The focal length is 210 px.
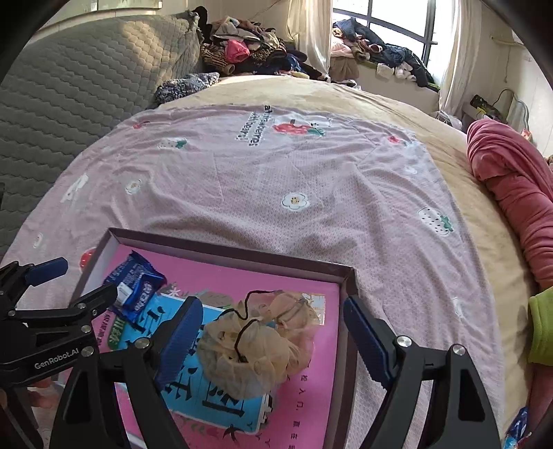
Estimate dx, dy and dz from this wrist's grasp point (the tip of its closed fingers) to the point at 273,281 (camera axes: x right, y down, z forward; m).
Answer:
(-0.003, 0.004, 0.085)

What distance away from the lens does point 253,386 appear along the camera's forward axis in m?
0.127

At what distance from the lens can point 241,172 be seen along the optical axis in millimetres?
311

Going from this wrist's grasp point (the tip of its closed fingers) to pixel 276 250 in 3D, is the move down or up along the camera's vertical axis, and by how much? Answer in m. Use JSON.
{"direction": "up", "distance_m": 0.026}

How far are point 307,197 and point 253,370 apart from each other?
0.221 metres

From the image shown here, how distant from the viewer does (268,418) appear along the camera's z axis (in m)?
0.134

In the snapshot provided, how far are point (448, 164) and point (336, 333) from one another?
2.023ft

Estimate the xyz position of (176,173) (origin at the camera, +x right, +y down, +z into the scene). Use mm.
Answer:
(-162, -112, 311)

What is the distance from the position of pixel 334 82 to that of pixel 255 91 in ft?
4.456

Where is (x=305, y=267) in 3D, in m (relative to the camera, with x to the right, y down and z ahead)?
(0.030, 0.026, 0.207)

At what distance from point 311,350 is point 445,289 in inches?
7.79

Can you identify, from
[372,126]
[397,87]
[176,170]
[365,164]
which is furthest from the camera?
[397,87]

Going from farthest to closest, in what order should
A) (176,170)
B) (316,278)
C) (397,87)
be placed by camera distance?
(397,87) → (176,170) → (316,278)

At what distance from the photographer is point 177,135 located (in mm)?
402

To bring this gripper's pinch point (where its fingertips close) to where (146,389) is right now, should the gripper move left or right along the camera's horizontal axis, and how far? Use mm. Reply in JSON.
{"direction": "left", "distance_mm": 43}

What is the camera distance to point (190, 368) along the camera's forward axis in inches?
6.23

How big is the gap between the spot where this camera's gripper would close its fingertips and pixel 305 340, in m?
0.052

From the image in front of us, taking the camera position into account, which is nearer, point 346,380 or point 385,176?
point 346,380

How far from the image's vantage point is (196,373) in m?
0.156

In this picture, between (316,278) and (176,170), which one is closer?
(316,278)

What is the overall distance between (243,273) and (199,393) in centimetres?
13.1

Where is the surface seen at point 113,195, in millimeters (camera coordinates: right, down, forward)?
(-280, -80, 286)

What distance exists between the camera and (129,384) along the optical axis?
0.046 metres

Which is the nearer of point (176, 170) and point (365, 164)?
point (176, 170)

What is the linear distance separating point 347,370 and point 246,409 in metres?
0.093

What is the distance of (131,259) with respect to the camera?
0.656ft

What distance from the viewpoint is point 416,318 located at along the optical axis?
0.186m
